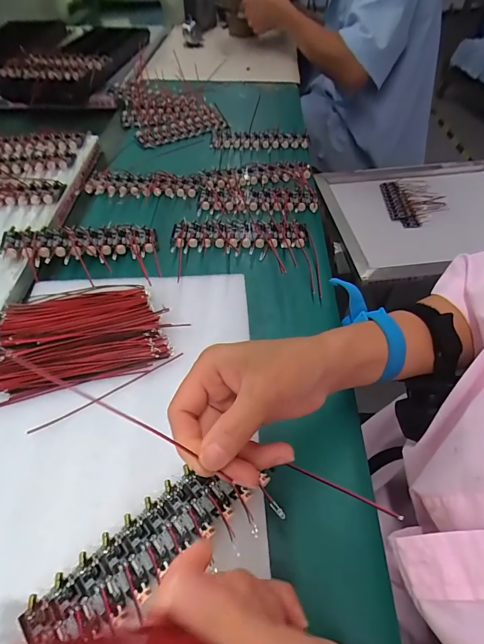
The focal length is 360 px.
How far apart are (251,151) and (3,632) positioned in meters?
0.600

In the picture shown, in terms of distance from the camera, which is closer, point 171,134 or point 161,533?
point 161,533

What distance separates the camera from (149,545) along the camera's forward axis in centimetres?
22.4

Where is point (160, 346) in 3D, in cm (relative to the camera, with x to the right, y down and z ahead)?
(-7.3, 2.2, 31.9)

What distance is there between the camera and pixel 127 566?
0.217 meters

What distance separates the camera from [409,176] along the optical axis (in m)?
0.973

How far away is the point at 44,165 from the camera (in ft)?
1.643

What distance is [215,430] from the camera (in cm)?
18.3

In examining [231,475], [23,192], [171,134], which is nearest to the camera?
[231,475]

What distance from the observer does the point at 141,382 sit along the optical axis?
0.300 m

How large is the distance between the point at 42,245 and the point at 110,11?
1.532 meters

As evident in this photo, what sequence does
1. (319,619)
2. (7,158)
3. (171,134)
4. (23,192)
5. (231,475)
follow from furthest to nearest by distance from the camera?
(171,134) > (7,158) > (23,192) > (319,619) > (231,475)

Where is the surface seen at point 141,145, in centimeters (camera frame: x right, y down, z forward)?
(-16.5, -29.0, 58.8)

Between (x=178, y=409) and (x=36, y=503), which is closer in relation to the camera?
(x=178, y=409)

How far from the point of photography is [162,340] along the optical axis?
32.4 cm

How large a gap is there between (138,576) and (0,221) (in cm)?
43.8

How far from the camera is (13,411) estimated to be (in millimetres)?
282

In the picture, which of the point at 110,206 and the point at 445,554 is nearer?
the point at 445,554

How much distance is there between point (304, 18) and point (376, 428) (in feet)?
2.575

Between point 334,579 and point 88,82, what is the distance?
0.837 meters

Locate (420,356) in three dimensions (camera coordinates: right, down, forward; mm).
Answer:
(133, 26, 269)

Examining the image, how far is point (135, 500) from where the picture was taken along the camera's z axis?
0.241 m

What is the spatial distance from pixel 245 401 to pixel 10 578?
7.31 inches
